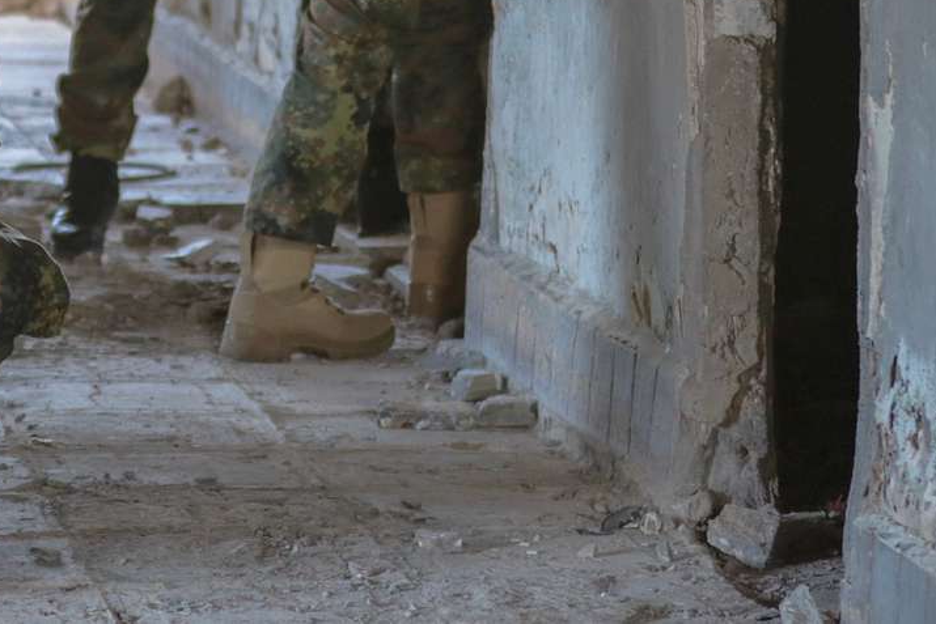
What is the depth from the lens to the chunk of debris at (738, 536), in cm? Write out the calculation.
Opposite edges: (704, 528), (780, 528)
Physical size across the line of sight: about 11.3 cm
Apparent size = 780 - 704 = 76 px
Focal length: about 5010 px
Depth = focal length * physical size / apparent size = 5010 * 11.3 / 76 = 744.9 cm
